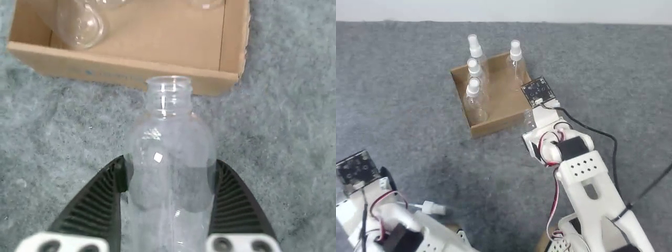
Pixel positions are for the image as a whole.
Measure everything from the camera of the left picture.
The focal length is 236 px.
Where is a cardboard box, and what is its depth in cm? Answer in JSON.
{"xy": [125, 67], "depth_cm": 15.9}
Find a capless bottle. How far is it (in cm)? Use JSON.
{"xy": [169, 136], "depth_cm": 11.5}
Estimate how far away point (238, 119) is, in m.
0.217
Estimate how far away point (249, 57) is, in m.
0.225
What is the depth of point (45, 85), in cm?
20.5
